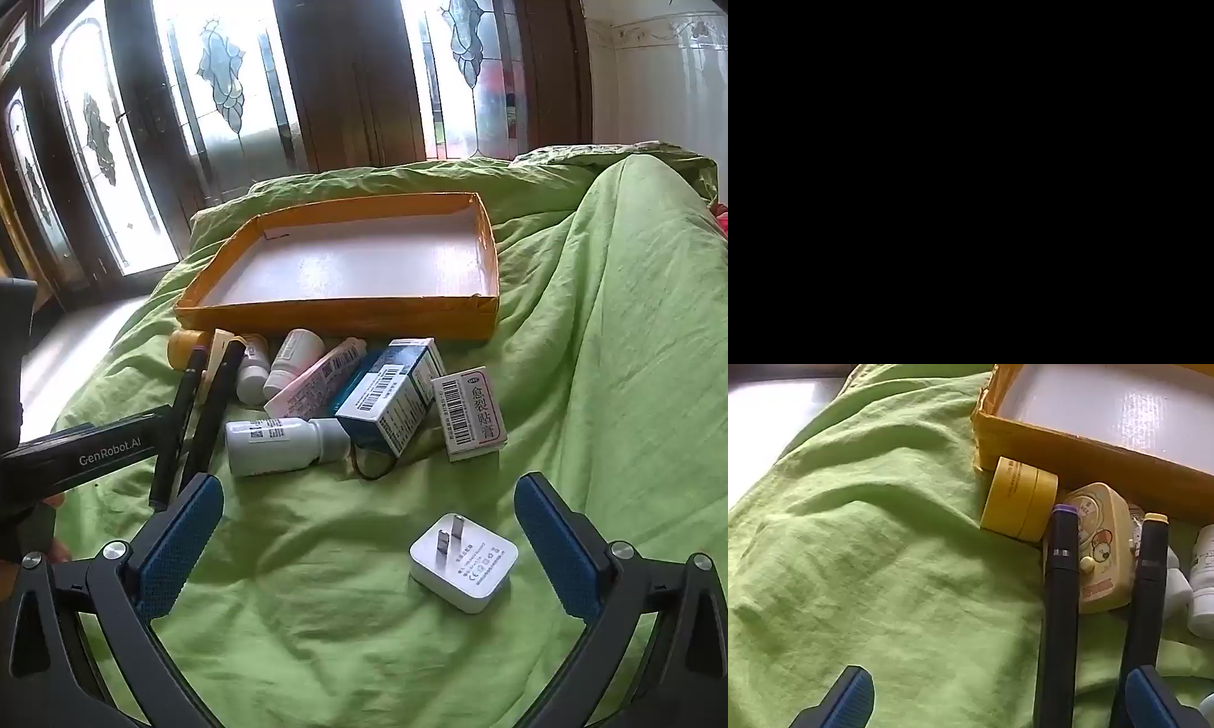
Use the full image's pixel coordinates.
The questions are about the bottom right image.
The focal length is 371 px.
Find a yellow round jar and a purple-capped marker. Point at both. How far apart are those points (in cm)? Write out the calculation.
Yellow round jar: at (1020, 497), depth ≈ 17.9 cm
Purple-capped marker: at (1052, 668), depth ≈ 14.1 cm
Offset in the image plane ≈ 7.5 cm
Depth offset = 17.9 - 14.1 = 3.8 cm
Total distance = √(offset in the image plane² + depth offset²) = √(7.5² + 3.8²) = 8.4 cm
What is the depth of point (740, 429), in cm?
110.3
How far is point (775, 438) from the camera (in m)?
1.06
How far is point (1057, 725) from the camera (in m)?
0.13
